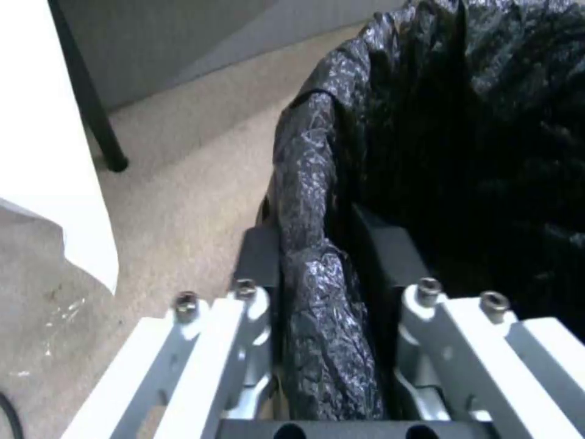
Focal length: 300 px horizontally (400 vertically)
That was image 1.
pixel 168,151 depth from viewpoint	19 inches
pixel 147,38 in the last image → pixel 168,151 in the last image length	6 inches
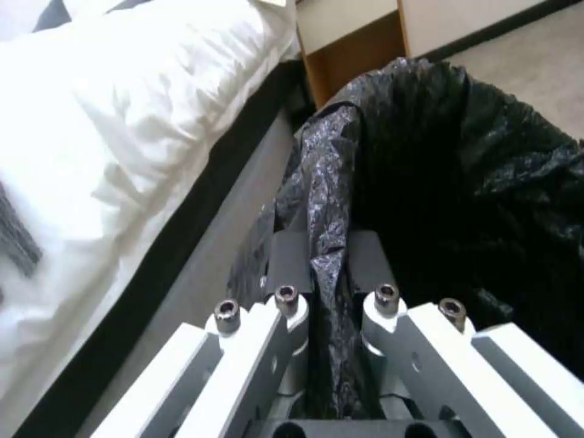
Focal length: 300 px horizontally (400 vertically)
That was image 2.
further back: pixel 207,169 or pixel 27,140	Pixel 207,169
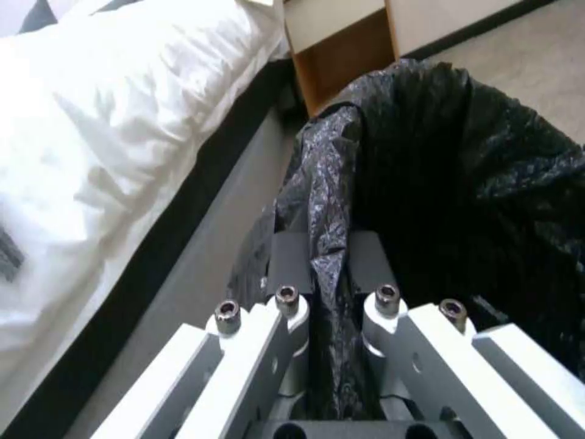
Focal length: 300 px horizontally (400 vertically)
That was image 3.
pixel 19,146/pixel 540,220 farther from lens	Pixel 19,146
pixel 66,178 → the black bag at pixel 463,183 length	18 inches
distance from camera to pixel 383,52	53 inches
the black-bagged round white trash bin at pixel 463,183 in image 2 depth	8 inches
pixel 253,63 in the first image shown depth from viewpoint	24 inches
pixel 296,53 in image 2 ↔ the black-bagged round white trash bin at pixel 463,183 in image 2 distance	46 inches
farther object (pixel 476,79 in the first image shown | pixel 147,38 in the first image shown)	Pixel 147,38 in the first image shown
